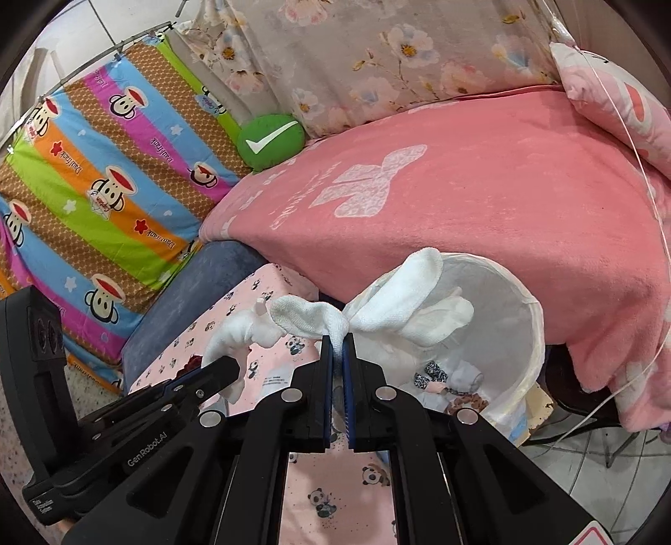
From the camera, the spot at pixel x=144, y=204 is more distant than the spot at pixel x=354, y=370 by 75.1 centimetres.
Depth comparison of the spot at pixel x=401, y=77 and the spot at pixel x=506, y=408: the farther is the spot at pixel x=401, y=77.
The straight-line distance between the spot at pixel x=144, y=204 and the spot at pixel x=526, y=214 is 123.1 centimetres.
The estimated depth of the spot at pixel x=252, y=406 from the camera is 32.3 centimetres.
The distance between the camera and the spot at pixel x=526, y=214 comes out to 25.7 centimetres.
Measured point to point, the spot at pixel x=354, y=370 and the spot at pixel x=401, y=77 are 96.0 centimetres apart.
